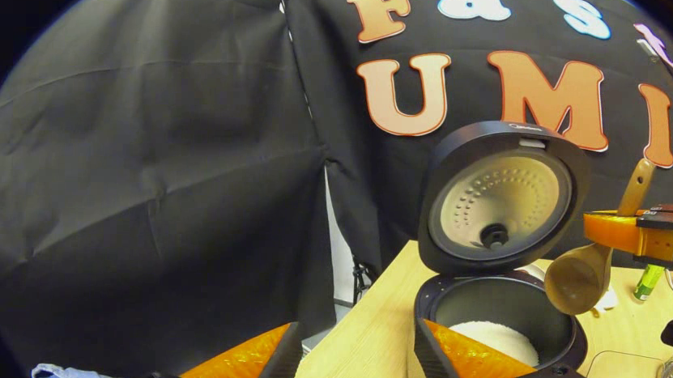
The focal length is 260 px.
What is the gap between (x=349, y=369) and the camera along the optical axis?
0.340m

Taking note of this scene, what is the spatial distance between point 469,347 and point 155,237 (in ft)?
1.878

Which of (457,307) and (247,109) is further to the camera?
(247,109)

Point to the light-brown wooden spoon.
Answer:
[581,275]

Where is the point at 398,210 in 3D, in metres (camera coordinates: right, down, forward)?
(0.238, 0.094, 0.976)

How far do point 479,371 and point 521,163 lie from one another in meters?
0.257

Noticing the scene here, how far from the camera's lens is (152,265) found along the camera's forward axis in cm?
43.1

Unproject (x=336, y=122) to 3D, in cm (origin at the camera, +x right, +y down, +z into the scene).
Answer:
(-0.2, -29.6, 97.9)

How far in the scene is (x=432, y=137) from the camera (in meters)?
0.769

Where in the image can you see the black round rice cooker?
(497, 312)

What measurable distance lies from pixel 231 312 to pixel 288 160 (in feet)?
1.921

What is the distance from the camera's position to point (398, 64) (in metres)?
0.753

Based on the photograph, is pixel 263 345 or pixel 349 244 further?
pixel 349 244

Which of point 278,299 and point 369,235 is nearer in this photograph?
point 278,299

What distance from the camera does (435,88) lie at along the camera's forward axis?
2.309 feet

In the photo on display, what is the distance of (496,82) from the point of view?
1.889 ft

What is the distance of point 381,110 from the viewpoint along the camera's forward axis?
849mm

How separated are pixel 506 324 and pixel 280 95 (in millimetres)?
969

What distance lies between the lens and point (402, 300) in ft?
1.710
